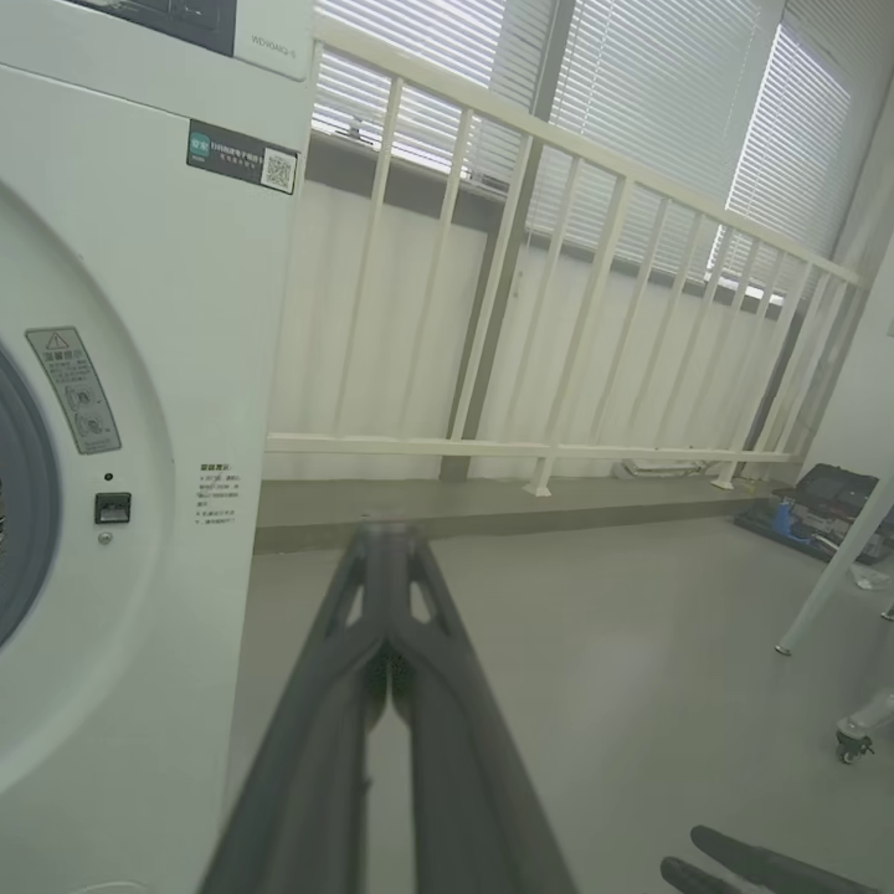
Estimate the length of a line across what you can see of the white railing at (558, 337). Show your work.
Real size ≈ 95.1 cm
Edges: (534, 492), (590, 142)
Size in pixels = sqrt((590 - 534)^2 + (492 - 142)^2) = 354 px
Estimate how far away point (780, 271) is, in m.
2.032
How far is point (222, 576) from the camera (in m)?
0.446
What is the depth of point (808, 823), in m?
0.901
